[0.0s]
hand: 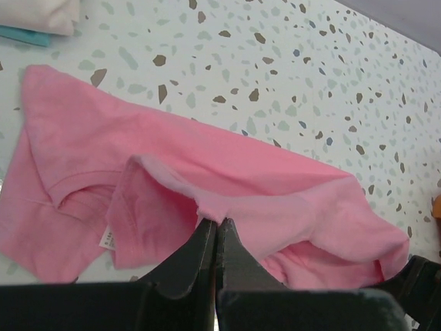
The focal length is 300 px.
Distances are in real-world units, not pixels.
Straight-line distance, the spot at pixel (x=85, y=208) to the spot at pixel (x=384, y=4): 69.0 cm.
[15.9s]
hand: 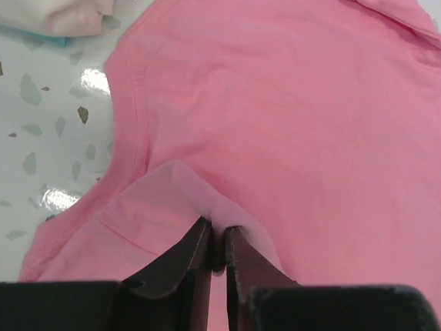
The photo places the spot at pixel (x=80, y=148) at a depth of 23.4 cm.
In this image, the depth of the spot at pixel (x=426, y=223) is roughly 27.5 cm.
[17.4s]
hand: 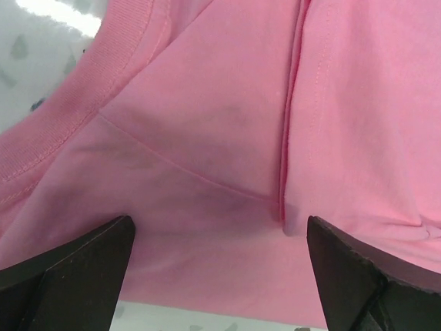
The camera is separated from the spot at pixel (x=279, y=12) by 14.6 cm.
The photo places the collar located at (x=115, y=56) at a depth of 13.2 cm.
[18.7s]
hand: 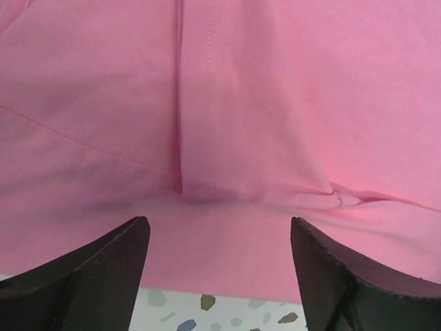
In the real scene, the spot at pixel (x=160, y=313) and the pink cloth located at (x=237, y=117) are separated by 13.9 cm, point to point.
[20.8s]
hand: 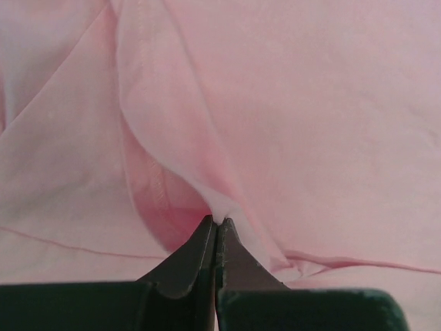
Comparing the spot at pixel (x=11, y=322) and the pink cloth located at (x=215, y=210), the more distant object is the pink cloth located at (x=215, y=210).
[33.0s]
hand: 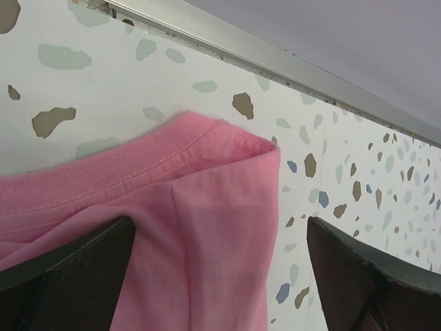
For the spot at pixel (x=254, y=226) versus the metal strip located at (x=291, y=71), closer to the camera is the spot at pixel (x=254, y=226).
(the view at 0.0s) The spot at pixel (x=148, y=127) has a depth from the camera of 34.7 cm.
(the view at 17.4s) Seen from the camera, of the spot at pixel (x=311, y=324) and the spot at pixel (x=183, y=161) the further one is the spot at pixel (x=311, y=324).
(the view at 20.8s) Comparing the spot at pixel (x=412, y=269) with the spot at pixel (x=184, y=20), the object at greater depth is the spot at pixel (x=412, y=269).
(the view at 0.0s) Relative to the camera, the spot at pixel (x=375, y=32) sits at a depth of 60.9 cm.
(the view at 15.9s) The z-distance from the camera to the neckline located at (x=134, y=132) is 23.7 cm.
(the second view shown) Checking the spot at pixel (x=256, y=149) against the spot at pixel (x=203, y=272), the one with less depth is the spot at pixel (x=203, y=272).
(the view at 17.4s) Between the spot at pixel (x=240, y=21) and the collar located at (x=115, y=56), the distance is 5.9 cm.
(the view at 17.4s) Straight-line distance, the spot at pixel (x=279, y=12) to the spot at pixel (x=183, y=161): 8.6 cm.
